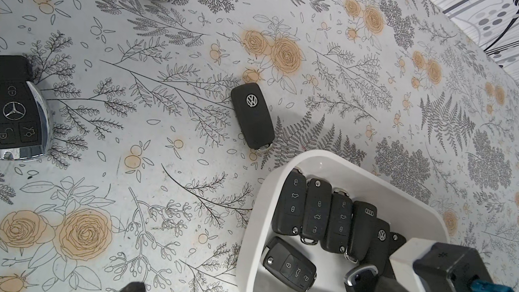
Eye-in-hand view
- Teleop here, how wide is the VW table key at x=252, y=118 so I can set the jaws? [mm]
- Measured across, the VW table key at x=252, y=118 comes to 36 mm.
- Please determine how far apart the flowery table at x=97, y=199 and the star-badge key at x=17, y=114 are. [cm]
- The flowery table at x=97, y=199 and the star-badge key at x=17, y=114 sit about 8.0 cm from each other.
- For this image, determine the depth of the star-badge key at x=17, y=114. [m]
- The star-badge key at x=17, y=114 sits 0.176 m from the camera.
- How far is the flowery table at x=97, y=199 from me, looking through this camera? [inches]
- From the lens, the flowery table at x=97, y=199 is about 8.0 in away.
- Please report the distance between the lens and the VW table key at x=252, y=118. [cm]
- The depth of the VW table key at x=252, y=118 is 25.0 cm.
